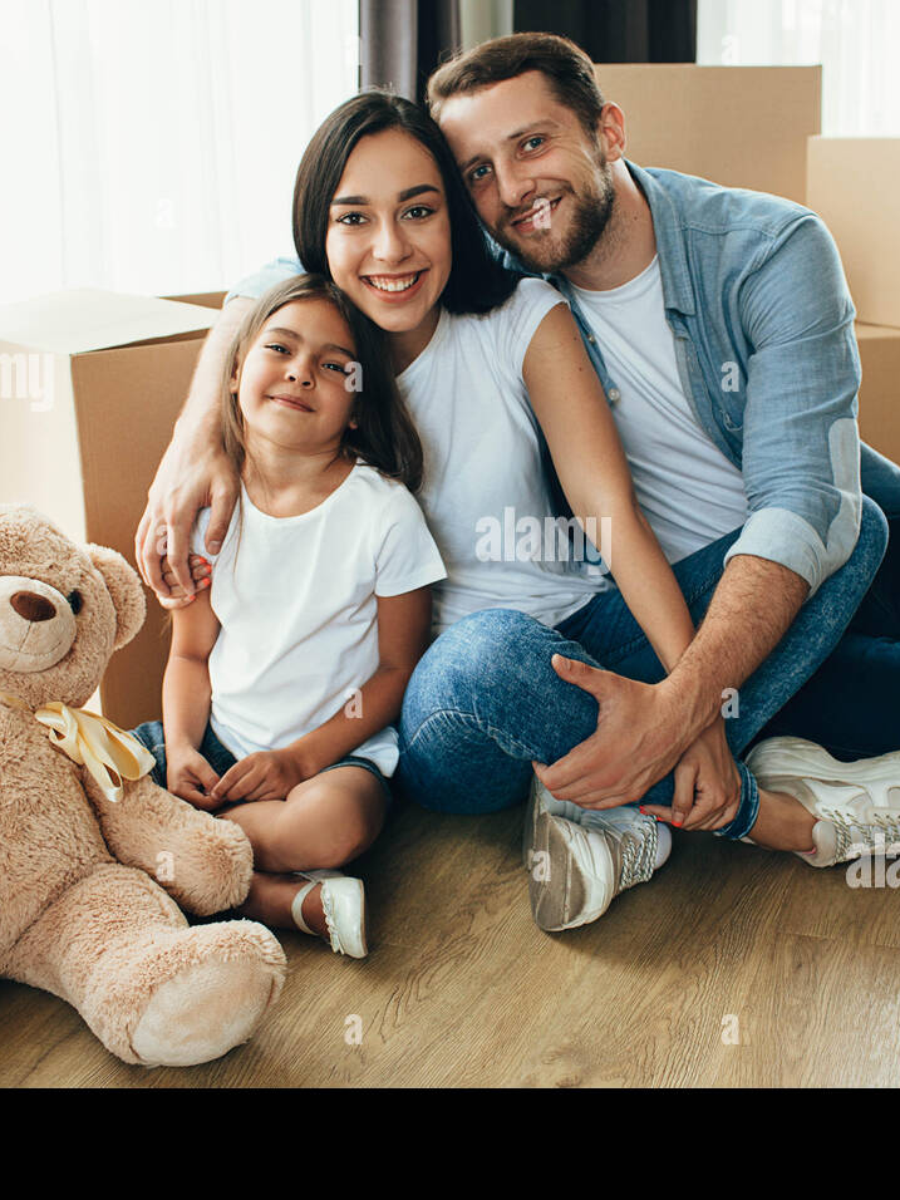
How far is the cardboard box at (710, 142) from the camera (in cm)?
222.3
